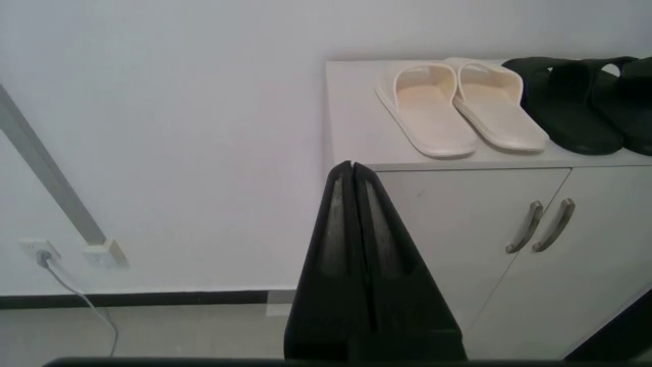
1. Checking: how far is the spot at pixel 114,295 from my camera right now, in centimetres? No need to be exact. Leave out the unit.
86
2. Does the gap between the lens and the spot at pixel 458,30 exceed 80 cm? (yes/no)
No.
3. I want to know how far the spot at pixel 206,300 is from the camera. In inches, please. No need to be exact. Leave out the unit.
35
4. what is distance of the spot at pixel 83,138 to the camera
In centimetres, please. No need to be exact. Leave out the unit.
57
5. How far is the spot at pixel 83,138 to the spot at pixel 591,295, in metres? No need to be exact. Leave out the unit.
0.85
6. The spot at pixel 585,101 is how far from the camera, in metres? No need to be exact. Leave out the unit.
0.37
